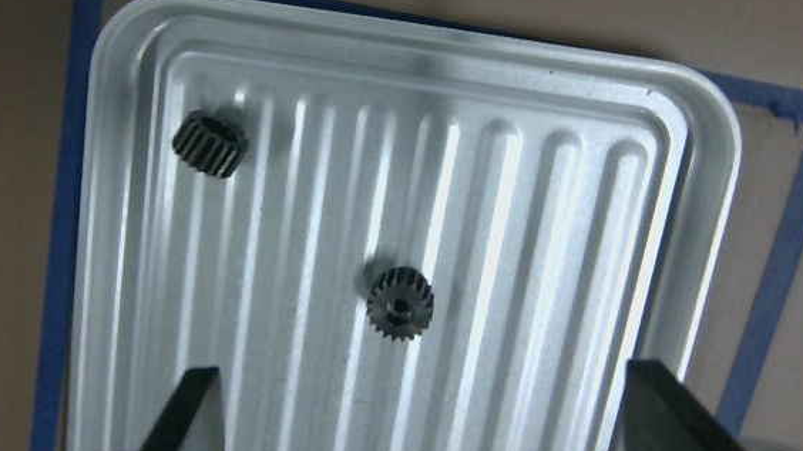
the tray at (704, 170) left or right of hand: Right.
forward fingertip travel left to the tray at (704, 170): 5 cm.
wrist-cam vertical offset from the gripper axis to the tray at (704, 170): 4 cm up.
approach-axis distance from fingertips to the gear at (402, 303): 6 cm.
